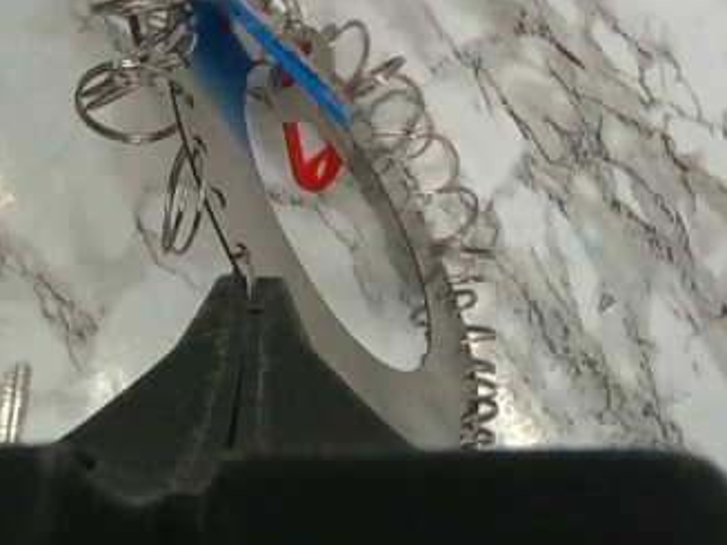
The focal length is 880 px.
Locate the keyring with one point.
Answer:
[354, 225]

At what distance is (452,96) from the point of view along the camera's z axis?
0.960ft

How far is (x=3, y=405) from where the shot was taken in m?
0.288

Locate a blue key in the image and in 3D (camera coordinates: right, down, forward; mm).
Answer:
[287,58], at (-24, -67, 270)

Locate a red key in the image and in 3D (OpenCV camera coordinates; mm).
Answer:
(314, 165), at (-17, -36, 290)

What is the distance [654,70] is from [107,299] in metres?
0.201

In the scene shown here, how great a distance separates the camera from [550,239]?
0.305m

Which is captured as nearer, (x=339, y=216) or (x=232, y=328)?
(x=232, y=328)

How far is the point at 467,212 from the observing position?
300mm

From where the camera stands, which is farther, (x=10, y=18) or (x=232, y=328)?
(x=10, y=18)

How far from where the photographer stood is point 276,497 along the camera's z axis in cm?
3.4

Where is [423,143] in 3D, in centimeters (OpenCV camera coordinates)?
(2.0, -4.4, 29.4)

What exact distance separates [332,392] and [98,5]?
21.9cm

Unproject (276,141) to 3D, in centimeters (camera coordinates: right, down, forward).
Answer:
(-2.9, -4.4, 28.7)

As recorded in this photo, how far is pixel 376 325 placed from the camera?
0.989 ft

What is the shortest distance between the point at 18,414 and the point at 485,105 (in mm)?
188

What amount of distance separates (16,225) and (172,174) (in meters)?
0.054

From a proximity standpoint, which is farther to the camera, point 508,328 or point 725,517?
point 508,328

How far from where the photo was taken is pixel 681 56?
30.1 cm

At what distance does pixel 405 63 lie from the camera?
28.9cm
